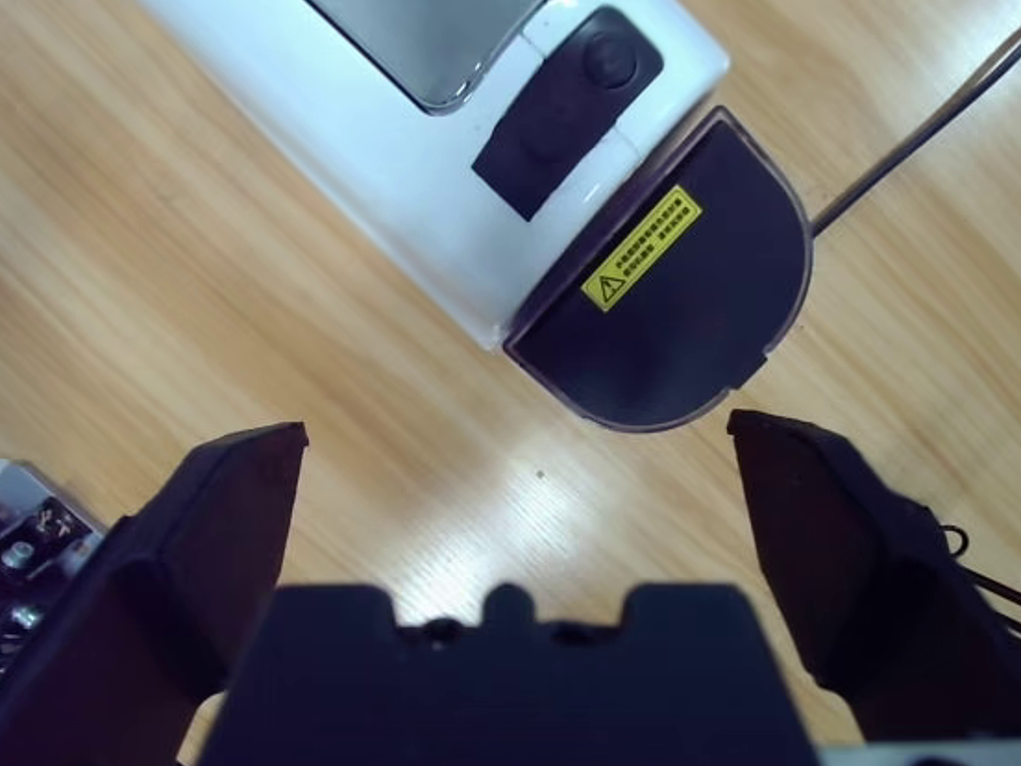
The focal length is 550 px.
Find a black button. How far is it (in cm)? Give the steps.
Location: (611, 58)
Edge pixels: (583, 61), (637, 61)
Apparent size = 637 - 583 = 54 px
True size ~ 1.3 cm
Distance = focal length * true size / apparent size = 550 * 1.3 / 54 = 13.2 cm
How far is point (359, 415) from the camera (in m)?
0.362
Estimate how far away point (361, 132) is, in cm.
14.2
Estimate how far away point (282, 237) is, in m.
0.344
